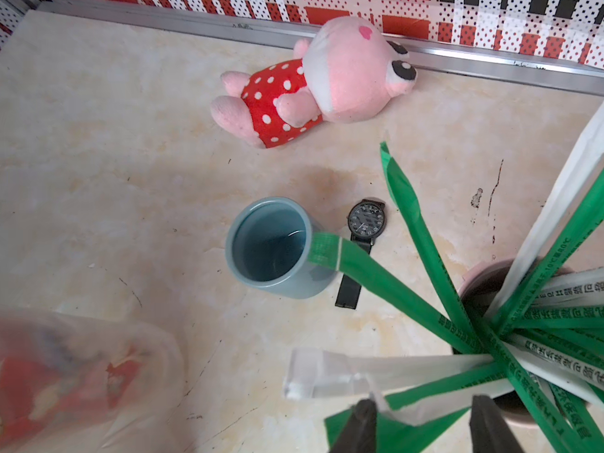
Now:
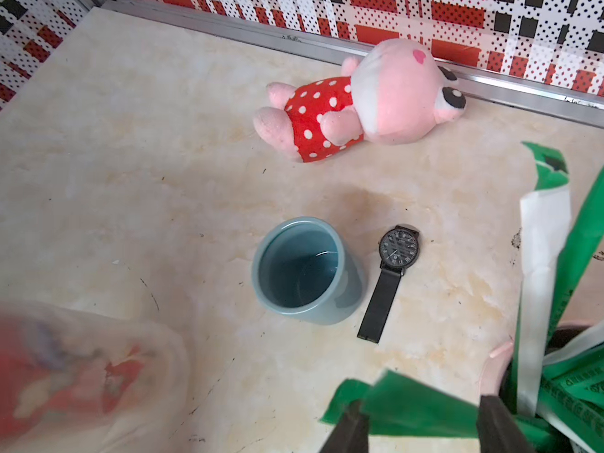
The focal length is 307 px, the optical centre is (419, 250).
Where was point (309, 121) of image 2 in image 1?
[265, 105]
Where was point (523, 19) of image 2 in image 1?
out of view
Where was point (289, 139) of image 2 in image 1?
[248, 126]
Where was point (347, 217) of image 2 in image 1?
[315, 197]
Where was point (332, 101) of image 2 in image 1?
[286, 84]
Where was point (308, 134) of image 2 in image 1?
[266, 119]
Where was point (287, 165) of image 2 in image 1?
[251, 153]
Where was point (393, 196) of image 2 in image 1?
[357, 172]
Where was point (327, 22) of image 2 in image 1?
[276, 6]
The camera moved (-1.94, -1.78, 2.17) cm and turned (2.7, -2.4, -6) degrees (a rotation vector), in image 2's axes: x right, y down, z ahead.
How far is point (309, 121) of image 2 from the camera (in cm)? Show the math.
In image 1: (265, 105)
Lens distortion: small, but non-square pixels can throw off triangulation
Depth ~ 30.1 cm
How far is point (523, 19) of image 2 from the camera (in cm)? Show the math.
In image 1: out of view, so can't triangulate
Depth ~ 34.9 cm
